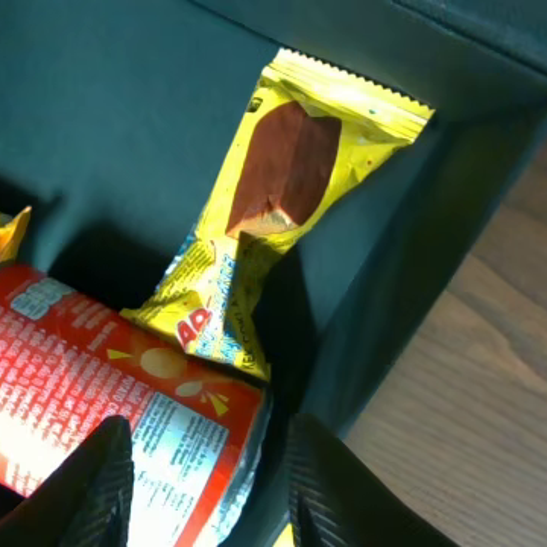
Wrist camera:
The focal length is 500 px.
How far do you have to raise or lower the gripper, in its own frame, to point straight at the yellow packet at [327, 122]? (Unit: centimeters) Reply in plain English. The gripper should go 5.0 centimetres up.
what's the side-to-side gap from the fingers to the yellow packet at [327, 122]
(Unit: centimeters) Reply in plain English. About 3.7 centimetres right, I think.
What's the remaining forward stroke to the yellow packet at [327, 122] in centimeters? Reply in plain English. 8.2 centimetres forward.
